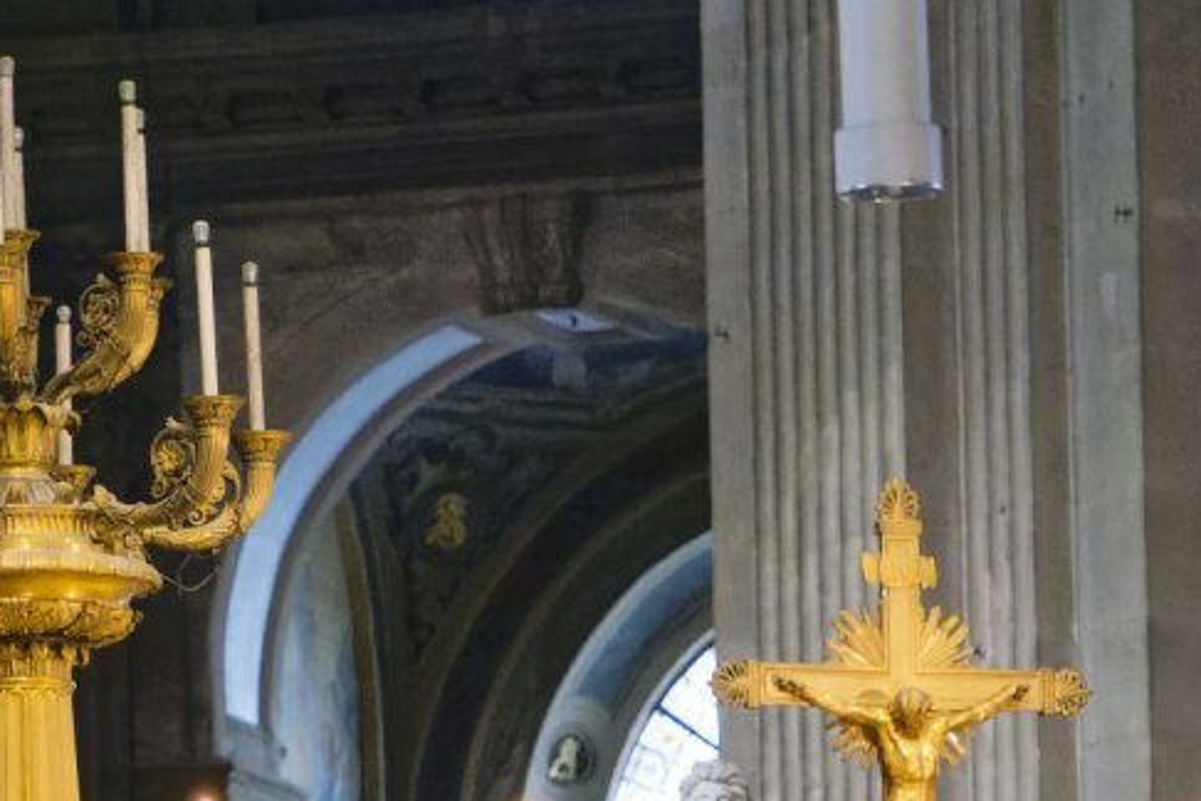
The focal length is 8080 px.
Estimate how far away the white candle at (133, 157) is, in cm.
1260.5
